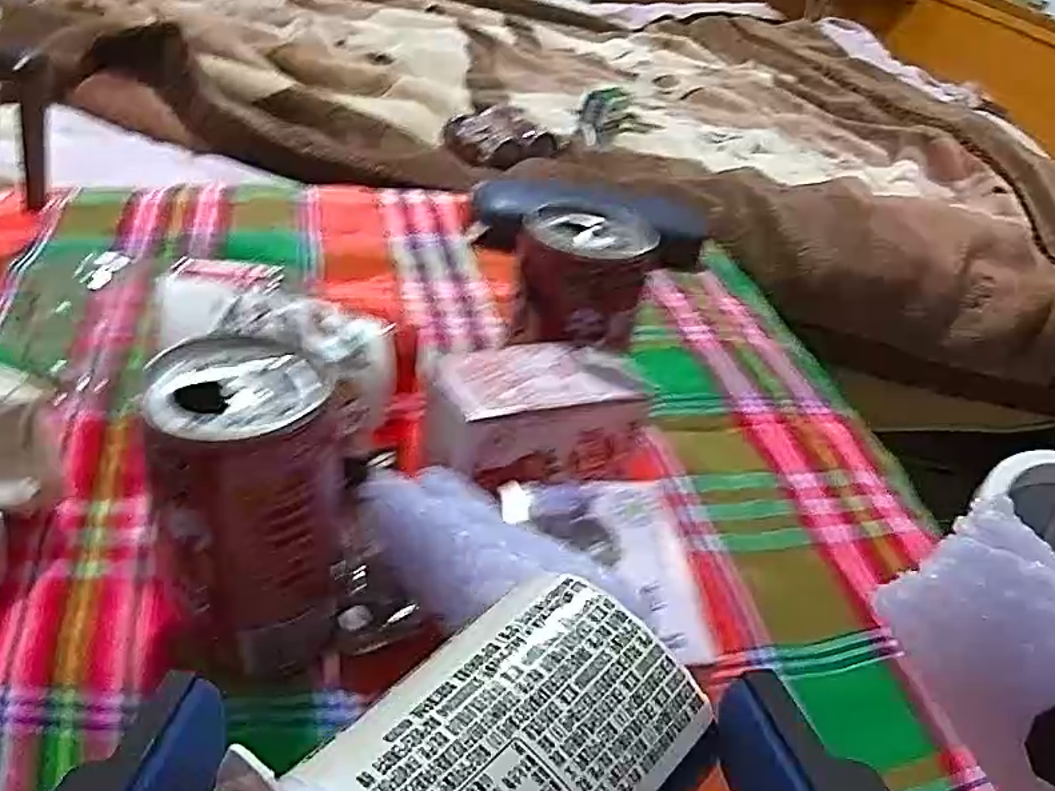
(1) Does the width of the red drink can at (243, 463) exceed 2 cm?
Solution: Yes.
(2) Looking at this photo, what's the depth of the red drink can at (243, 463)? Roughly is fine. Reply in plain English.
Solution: 18 cm or so.
